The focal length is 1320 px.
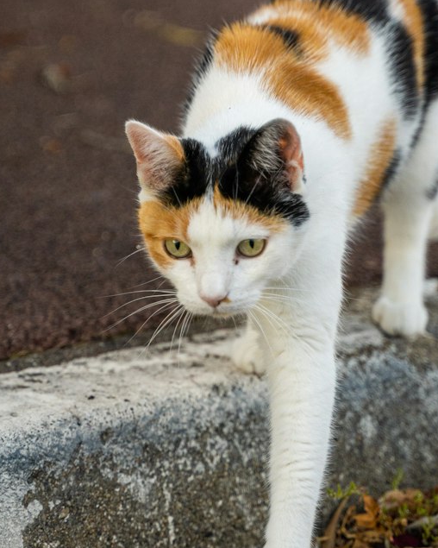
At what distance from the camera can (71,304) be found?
2.94 meters

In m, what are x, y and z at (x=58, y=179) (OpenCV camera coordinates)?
(-0.45, -0.26, 3.65)

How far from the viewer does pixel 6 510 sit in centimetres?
235

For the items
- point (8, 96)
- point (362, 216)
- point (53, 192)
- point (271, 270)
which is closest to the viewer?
point (271, 270)

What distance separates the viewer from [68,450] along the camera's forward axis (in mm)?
2395

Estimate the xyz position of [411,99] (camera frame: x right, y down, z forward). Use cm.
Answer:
(41, -37, 280)

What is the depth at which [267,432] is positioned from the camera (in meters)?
2.61

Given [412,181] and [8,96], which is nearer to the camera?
[412,181]

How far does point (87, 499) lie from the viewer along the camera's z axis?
95.3 inches

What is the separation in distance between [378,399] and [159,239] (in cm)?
64

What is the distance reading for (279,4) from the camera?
9.17ft

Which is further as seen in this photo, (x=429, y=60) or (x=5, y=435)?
(x=429, y=60)

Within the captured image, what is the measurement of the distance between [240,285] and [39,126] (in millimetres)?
1932

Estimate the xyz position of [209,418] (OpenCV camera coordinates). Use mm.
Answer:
(-17, 274, 2532)

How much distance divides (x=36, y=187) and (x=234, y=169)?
1454 millimetres

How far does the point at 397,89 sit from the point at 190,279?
726 mm

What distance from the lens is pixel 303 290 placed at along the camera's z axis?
7.96ft

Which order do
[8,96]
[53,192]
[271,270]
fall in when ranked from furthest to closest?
[8,96] > [53,192] > [271,270]

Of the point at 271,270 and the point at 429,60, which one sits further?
the point at 429,60

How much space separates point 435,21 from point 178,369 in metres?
0.99

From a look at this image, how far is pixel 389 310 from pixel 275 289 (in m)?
0.51

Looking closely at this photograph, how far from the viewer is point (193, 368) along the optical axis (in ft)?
8.75

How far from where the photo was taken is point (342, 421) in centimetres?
268
